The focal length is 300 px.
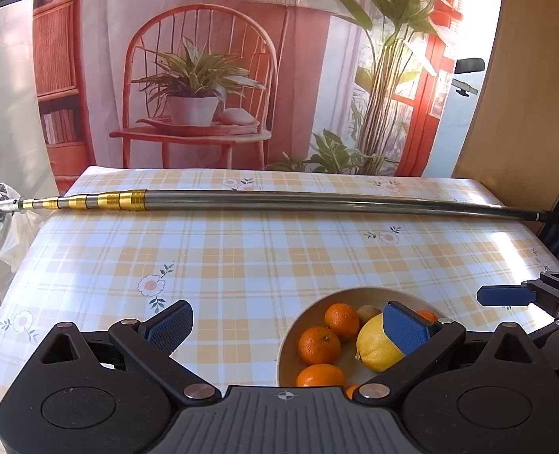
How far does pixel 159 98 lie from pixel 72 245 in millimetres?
520

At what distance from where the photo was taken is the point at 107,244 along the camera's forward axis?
341mm

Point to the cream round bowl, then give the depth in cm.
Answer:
[292, 335], 24.4 cm

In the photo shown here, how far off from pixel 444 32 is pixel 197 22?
2.155 ft

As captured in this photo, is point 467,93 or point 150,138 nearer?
point 150,138

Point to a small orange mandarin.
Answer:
(426, 315)

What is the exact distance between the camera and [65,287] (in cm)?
27.5

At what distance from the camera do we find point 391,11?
0.577m

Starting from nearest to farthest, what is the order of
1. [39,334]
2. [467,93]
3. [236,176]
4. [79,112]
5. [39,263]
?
[39,334], [39,263], [236,176], [79,112], [467,93]

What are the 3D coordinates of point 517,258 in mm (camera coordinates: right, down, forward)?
(422, 53, 400)

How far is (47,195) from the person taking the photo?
95.4cm

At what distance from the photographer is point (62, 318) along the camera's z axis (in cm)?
24.4

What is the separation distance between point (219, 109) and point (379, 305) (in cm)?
64.9

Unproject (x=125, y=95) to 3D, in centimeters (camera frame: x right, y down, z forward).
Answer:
(-41.9, -35.8, 67.2)

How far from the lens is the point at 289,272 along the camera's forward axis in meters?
0.342

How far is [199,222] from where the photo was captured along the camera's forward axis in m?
0.395

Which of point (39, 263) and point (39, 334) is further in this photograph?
point (39, 263)

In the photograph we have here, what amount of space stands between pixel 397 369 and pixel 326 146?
814 millimetres

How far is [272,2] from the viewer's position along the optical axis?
56.5 centimetres

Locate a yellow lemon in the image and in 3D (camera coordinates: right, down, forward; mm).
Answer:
[376, 346], at (77, 95, 216)
